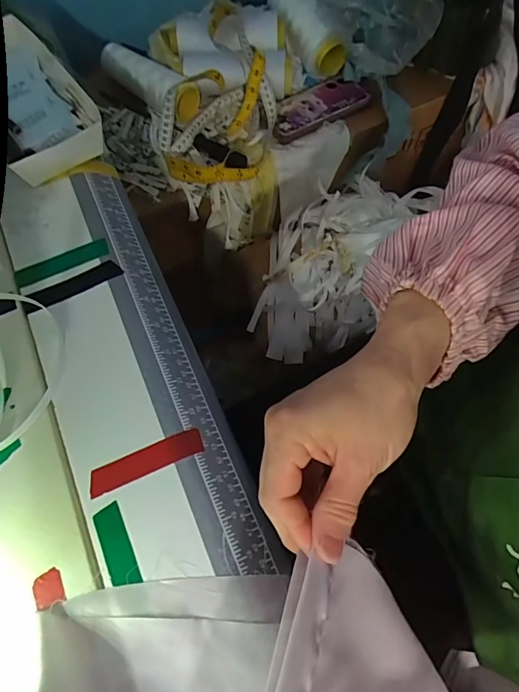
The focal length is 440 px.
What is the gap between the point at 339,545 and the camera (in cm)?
22.0

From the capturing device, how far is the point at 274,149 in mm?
628

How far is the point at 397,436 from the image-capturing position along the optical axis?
0.738 feet

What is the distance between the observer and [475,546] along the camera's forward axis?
346mm

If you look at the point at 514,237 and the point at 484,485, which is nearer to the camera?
the point at 514,237

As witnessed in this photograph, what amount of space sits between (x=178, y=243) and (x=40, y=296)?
390 millimetres

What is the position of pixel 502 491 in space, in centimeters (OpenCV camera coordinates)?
(16.6, 9.9, 29.8)

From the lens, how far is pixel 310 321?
25.69 inches

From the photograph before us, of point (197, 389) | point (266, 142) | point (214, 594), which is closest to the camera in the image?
point (214, 594)

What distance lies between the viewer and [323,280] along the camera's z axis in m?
0.670

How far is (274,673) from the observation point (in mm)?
201

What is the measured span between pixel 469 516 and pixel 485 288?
0.196 metres

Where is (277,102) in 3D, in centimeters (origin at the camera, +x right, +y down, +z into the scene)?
(2.8, -36.8, 66.1)

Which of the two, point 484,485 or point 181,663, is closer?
point 181,663

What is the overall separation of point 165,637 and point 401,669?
5.53 inches

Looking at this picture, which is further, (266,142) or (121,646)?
(266,142)

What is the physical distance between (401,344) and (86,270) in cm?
25.2

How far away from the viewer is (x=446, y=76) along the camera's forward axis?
0.677 m

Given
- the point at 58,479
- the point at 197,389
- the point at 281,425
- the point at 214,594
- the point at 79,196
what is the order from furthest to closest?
the point at 79,196
the point at 197,389
the point at 58,479
the point at 214,594
the point at 281,425

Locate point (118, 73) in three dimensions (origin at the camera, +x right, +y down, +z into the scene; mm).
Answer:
(-215, -415, 665)

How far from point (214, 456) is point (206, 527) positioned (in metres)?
0.045

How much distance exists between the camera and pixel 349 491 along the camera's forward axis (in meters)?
0.222

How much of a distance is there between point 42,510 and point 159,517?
0.252 ft
